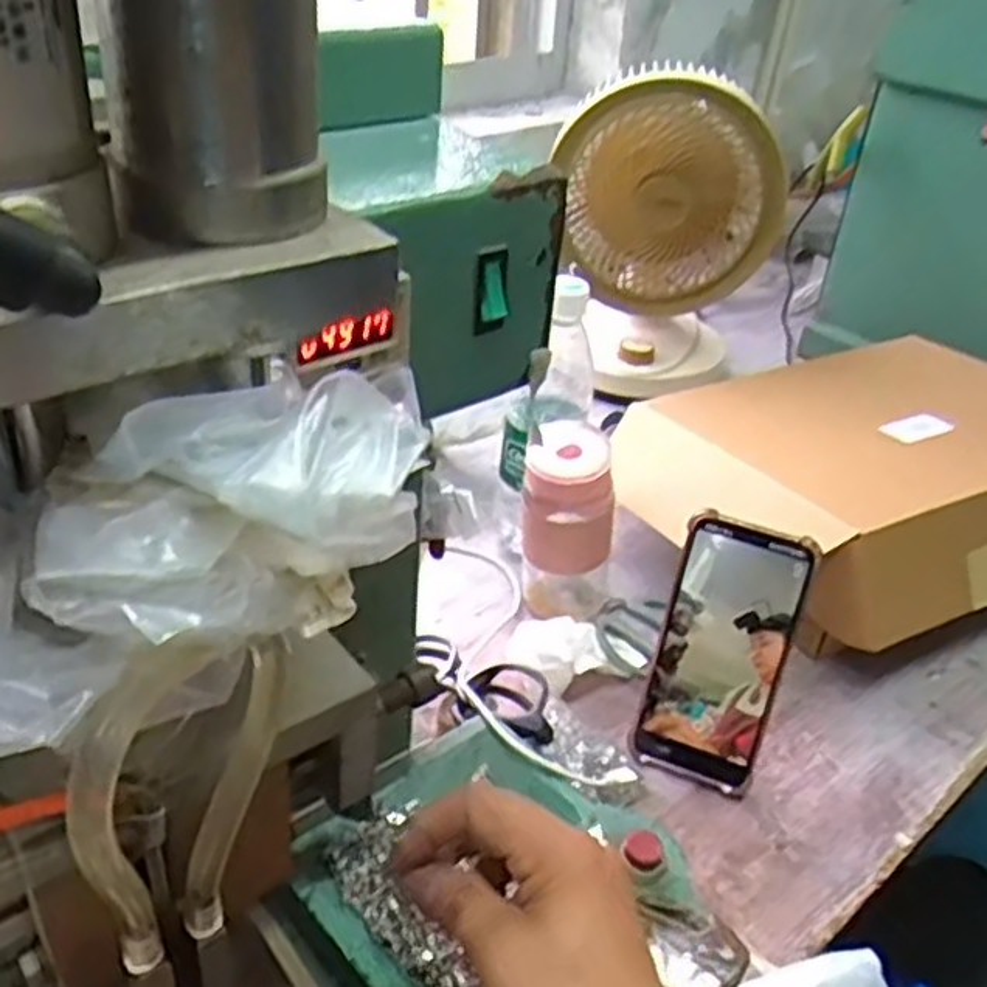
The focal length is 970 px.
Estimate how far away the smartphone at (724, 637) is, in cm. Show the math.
Opposite edges: (757, 526), (685, 776)
True span across the line of sight ≈ 16.2 cm
Span in the image = √((757 - 685)² + (776 - 526)²) = 260 px
Distance = focal length × true span / span in the image = 970 × 16.2 / 260 = 60.4 cm
